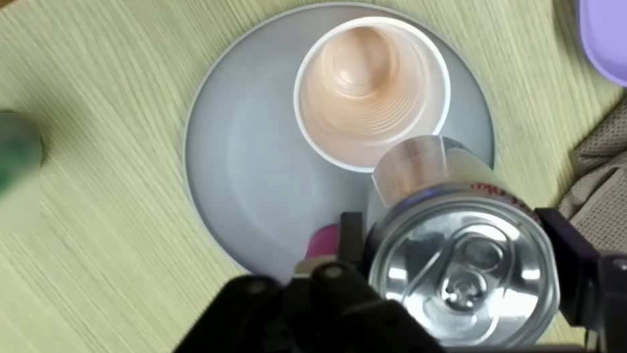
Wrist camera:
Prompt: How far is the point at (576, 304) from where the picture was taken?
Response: About 0.130 meters

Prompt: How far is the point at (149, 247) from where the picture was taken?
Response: About 0.471 meters

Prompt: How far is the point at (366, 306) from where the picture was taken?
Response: About 0.102 meters

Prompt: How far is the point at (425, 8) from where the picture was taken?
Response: About 0.387 meters

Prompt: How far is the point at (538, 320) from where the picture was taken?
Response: About 0.138 meters

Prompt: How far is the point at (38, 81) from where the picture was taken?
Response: About 0.418 meters

